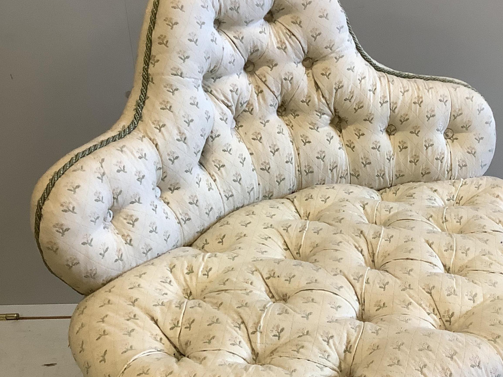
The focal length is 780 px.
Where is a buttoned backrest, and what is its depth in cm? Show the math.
Location: (246, 118)
Edges: (36, 193), (453, 79)
Size in the image = √((453 - 36)² + (193 - 79)²) = 432 px
True size ≈ 75.4 cm
Distance from the camera = focal length × true size / size in the image = 780 × 75.4 / 432 = 136.1 cm
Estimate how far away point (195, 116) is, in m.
1.288
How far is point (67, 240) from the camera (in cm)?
113.8
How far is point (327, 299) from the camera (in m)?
1.130
